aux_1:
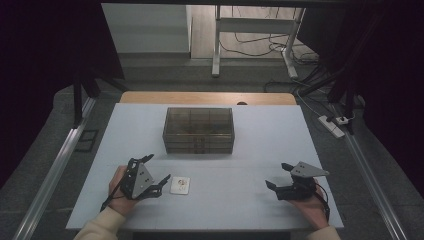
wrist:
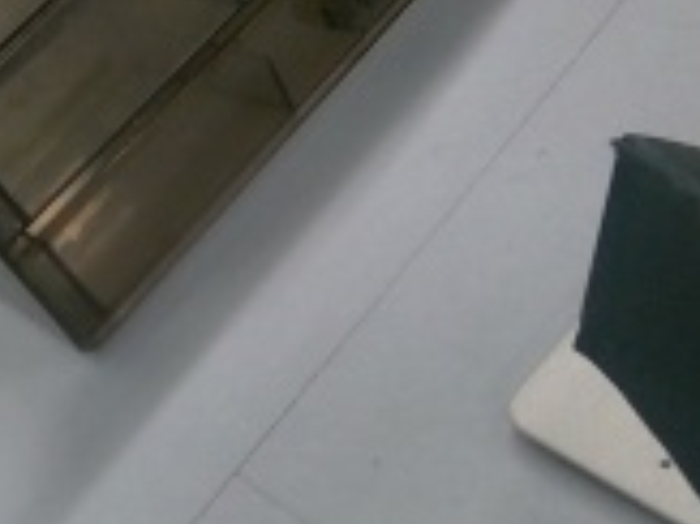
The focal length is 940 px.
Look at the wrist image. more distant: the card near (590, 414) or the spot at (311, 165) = the spot at (311, 165)
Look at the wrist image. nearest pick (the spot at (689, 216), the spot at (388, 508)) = the spot at (689, 216)
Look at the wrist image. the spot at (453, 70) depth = 0.236 m
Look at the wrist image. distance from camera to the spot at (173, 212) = 0.219 m
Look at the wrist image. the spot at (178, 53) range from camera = 0.206 m
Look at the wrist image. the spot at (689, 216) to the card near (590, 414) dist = 0.077 m
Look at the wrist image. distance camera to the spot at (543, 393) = 0.169 m
